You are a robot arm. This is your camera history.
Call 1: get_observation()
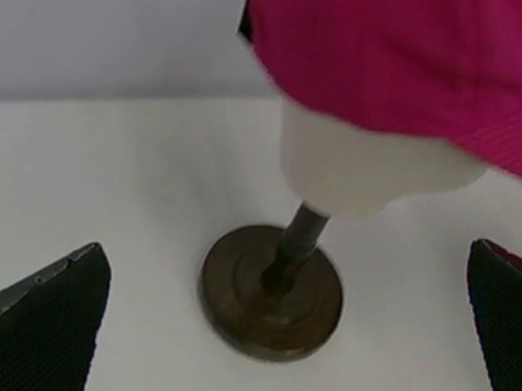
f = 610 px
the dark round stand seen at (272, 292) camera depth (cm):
59.4
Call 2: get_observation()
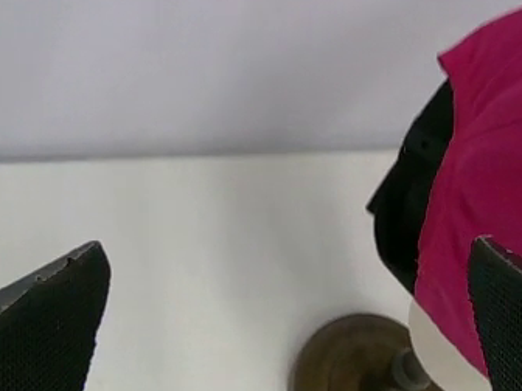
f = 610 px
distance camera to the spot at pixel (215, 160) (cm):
65.7
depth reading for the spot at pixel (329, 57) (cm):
57.4
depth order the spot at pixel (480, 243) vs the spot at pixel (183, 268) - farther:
spot at pixel (183, 268)
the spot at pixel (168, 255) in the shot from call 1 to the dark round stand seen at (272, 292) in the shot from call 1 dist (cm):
11.4
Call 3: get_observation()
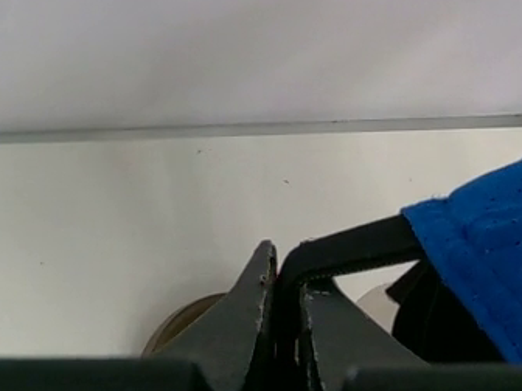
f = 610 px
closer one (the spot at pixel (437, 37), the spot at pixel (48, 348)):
spot at pixel (48, 348)
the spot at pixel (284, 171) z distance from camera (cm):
57.8
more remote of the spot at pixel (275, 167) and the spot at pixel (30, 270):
spot at pixel (275, 167)
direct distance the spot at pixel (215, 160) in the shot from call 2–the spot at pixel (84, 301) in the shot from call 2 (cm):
52.5
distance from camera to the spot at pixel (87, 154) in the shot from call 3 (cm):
48.4
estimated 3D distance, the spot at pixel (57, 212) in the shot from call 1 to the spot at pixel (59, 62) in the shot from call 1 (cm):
18.1
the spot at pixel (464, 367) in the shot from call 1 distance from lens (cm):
63.4
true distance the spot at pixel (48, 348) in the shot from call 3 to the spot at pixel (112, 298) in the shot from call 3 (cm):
5.6
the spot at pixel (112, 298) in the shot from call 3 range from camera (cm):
45.5
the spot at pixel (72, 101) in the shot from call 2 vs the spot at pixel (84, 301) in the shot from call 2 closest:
spot at pixel (84, 301) in the shot from call 2
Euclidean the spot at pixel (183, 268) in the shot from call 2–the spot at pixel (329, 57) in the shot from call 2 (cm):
24.5
